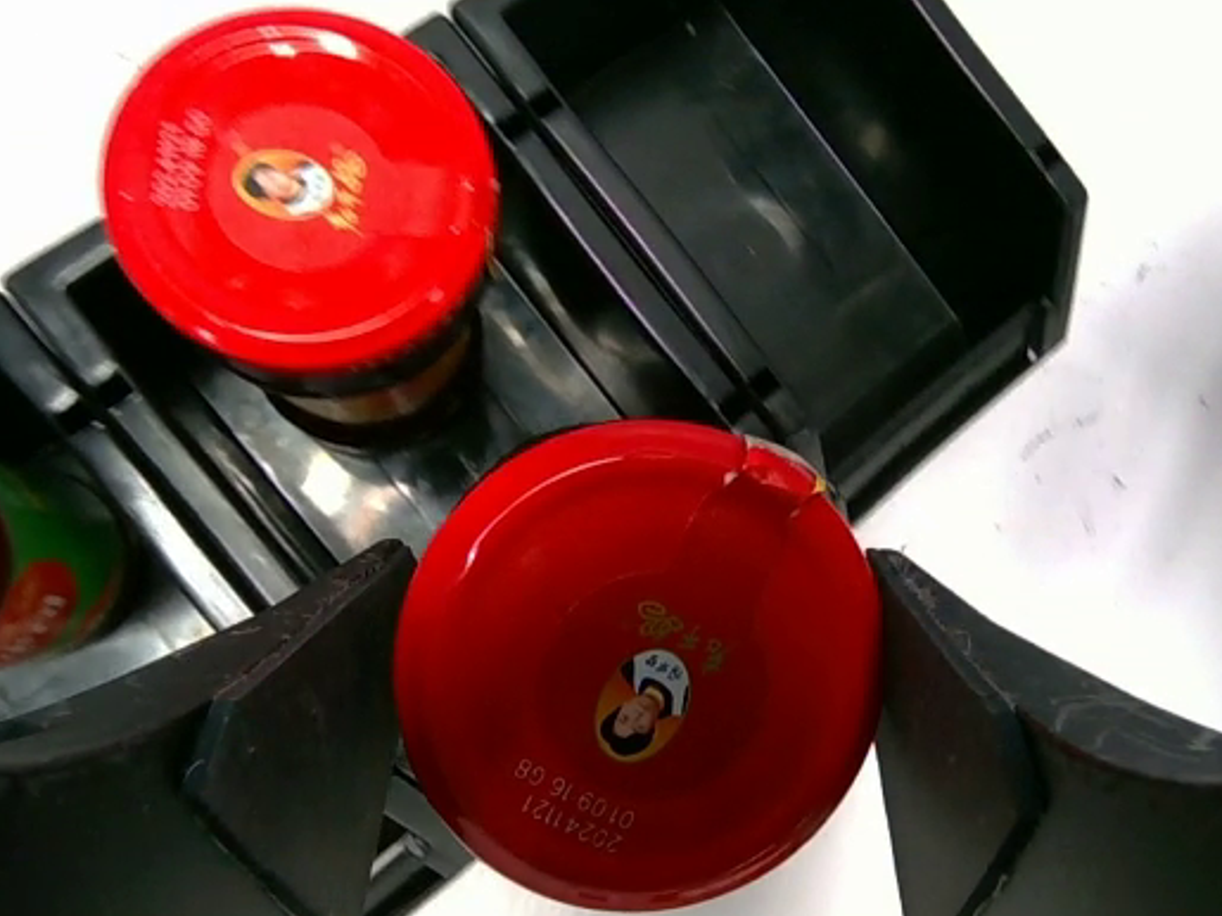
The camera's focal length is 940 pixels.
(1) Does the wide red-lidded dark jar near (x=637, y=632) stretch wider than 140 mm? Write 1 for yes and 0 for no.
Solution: 0
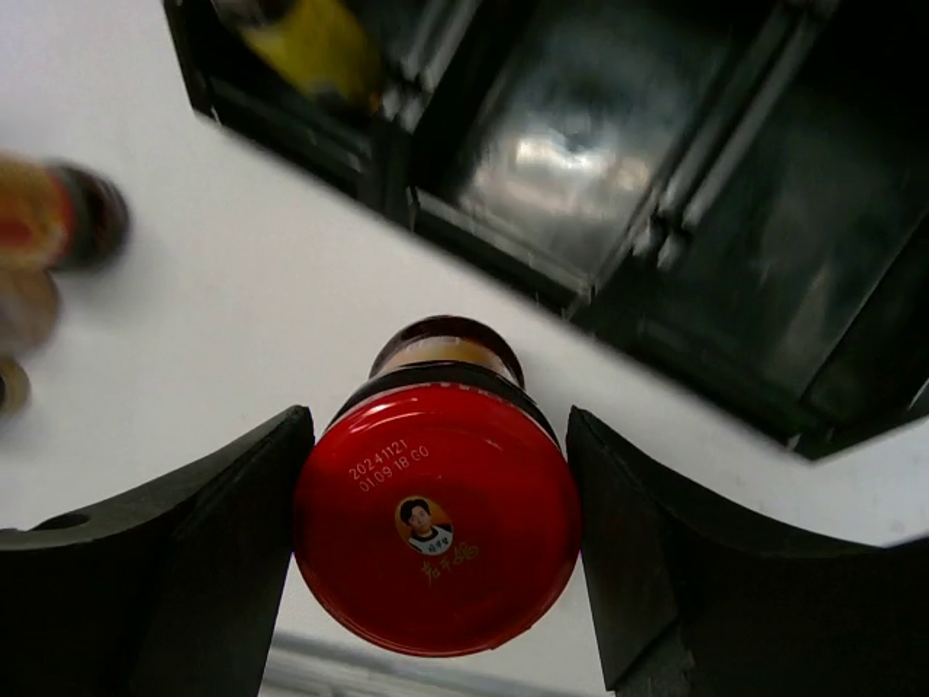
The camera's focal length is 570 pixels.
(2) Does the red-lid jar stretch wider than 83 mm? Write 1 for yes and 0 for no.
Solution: 0
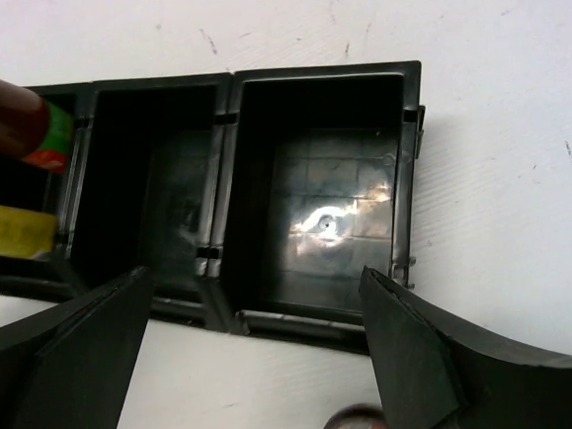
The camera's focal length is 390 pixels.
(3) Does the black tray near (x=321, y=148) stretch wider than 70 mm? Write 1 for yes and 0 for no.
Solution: 1
